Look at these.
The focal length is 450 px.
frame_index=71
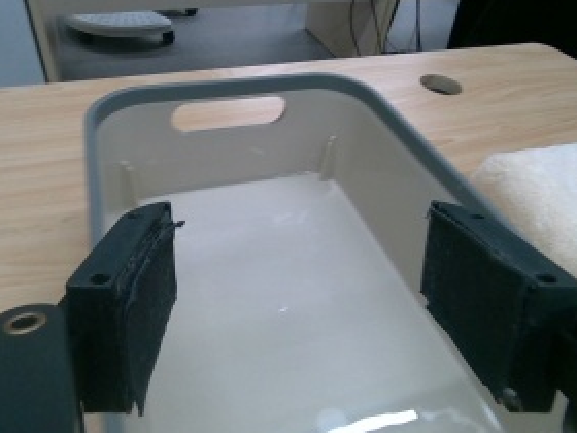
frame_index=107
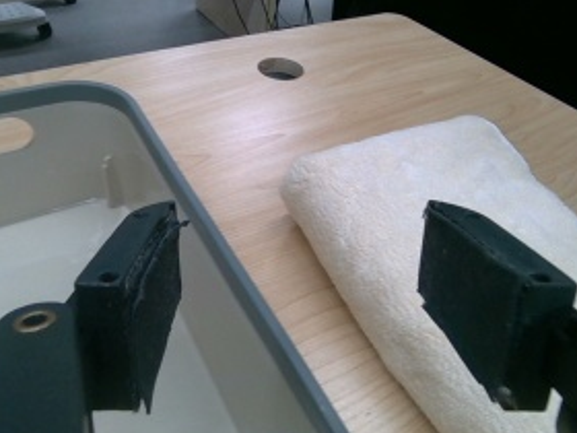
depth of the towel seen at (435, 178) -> 0.289 meters.
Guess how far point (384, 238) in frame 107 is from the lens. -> 0.246 meters.
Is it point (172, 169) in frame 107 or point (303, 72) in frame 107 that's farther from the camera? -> Point (303, 72) in frame 107.
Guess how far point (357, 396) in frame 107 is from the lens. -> 0.232 meters.
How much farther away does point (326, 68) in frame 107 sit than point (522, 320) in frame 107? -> 0.407 meters.
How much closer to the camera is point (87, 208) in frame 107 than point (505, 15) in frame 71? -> 1.090 meters.
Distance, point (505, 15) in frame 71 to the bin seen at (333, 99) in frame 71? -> 1.324 meters.
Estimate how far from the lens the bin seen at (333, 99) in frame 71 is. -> 0.330 meters.
